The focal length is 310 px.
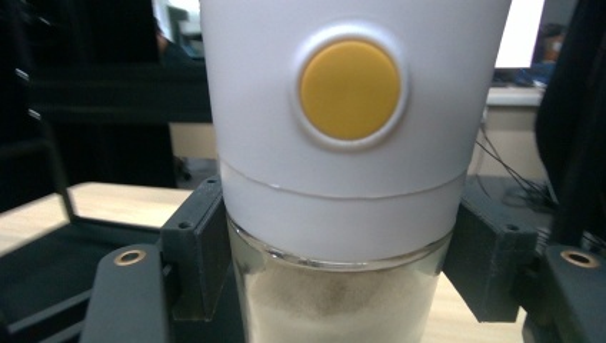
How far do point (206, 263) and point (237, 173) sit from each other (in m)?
0.025

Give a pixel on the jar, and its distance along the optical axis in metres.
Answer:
[343, 143], 0.055 metres

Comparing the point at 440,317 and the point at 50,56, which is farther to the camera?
the point at 50,56

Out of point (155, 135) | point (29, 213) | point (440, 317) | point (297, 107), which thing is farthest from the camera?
point (155, 135)

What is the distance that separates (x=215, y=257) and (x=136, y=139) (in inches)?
60.73

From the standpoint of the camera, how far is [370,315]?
0.071m

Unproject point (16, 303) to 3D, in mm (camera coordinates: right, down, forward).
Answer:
(-269, 124, 291)

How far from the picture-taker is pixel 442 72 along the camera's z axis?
5.3cm

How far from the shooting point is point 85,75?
0.985 feet

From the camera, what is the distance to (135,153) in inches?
56.21

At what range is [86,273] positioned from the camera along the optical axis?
0.331 metres

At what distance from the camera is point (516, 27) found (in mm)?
1645

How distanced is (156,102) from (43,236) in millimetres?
274

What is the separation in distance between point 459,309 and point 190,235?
12.01 inches

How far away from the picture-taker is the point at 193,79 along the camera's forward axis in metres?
0.279

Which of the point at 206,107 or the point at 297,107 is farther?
the point at 206,107

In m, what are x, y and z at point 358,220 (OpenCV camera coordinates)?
(0.011, 0.010, 0.061)

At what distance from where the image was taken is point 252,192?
6.6 centimetres
